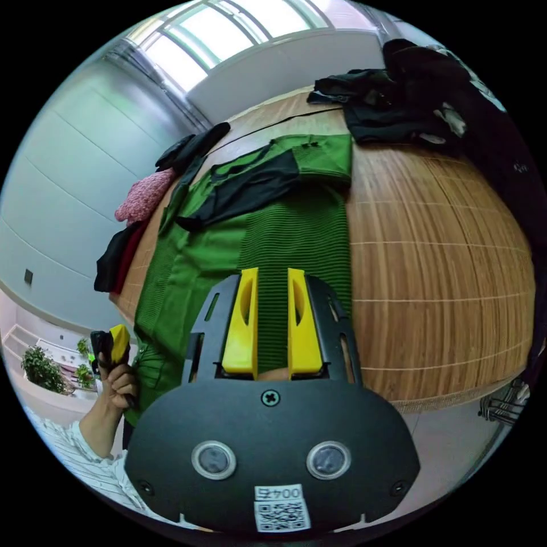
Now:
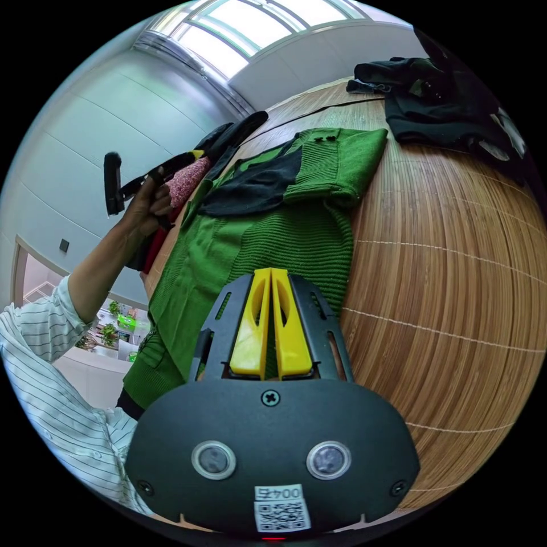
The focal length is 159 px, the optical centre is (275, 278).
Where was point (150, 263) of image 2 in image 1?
[121, 282]
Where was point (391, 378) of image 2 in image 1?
[401, 279]
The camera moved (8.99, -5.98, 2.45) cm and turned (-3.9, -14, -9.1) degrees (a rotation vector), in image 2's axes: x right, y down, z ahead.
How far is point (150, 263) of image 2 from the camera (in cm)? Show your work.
Same point in image 1: (121, 282)
Lens distortion: too large to triangulate
Depth by eye ≈ 72.0 cm
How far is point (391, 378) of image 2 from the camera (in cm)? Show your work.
Same point in image 1: (401, 279)
Lens distortion: too large to triangulate
Depth by eye ≈ 9.0 cm
